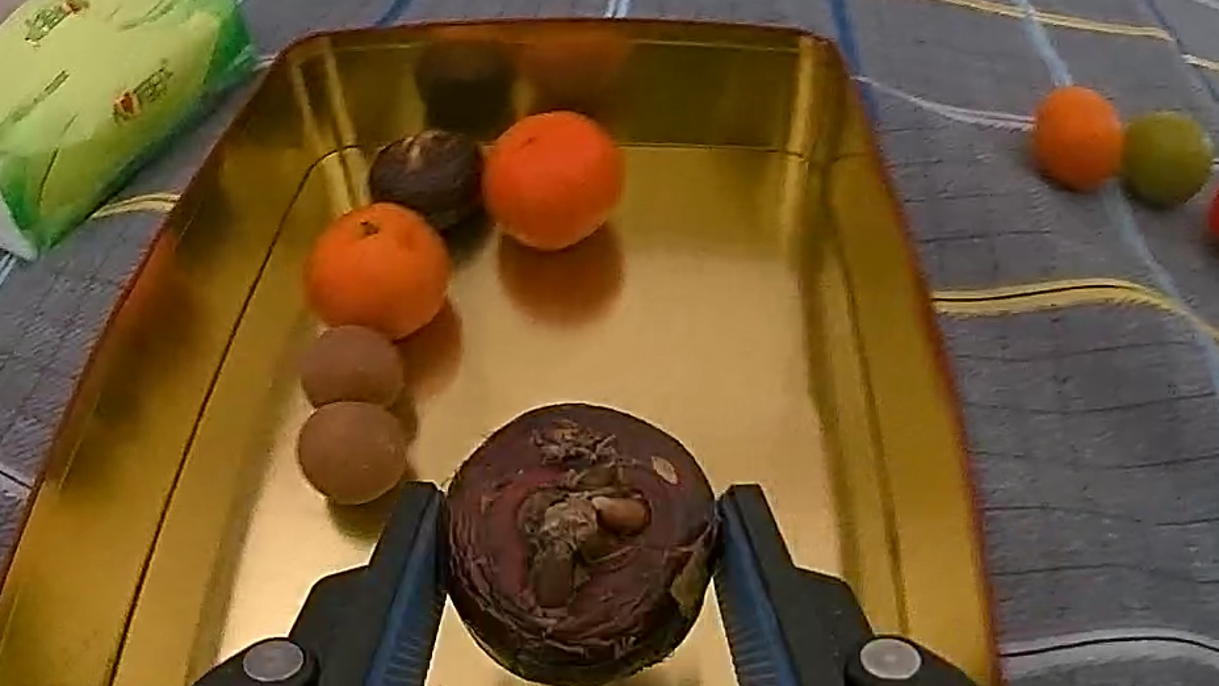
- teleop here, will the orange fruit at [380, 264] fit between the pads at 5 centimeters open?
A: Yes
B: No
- A
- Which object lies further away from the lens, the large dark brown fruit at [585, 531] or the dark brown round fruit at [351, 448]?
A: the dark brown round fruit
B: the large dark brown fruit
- A
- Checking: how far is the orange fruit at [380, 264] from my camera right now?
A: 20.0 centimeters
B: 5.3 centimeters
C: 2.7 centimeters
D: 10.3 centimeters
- A
